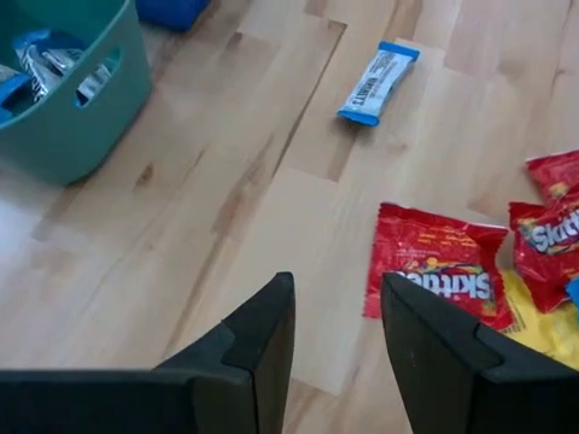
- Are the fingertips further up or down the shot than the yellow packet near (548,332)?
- up
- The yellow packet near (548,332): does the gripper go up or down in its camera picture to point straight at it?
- down
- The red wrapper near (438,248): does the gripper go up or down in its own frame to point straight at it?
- down
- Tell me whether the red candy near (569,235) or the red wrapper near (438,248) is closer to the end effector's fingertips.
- the red wrapper
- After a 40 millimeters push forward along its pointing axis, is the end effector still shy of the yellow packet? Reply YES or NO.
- YES
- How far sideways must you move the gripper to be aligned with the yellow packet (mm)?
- 126 millimeters right
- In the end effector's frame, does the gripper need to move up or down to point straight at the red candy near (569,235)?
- down
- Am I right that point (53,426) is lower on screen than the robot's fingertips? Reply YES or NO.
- YES
